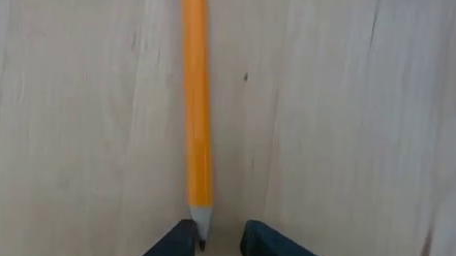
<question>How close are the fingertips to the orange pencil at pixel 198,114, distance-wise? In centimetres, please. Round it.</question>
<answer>Estimated at 4 centimetres.</answer>
